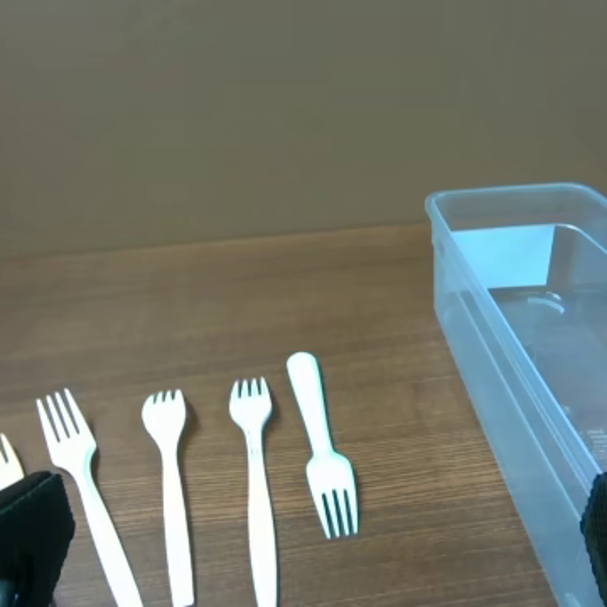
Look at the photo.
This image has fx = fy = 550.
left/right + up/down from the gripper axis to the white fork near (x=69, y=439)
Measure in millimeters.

Move the gripper 171 millimeters left and 163 millimeters down.

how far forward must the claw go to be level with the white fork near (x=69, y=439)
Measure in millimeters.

211 millimeters from the fingertips.

